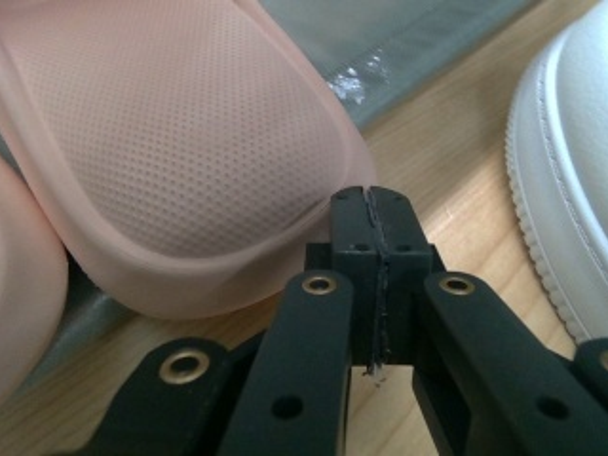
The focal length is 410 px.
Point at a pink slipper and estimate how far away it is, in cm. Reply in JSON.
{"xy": [179, 133], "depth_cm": 11.3}
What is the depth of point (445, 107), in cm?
17.6
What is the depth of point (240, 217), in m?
0.108
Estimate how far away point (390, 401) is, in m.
0.121
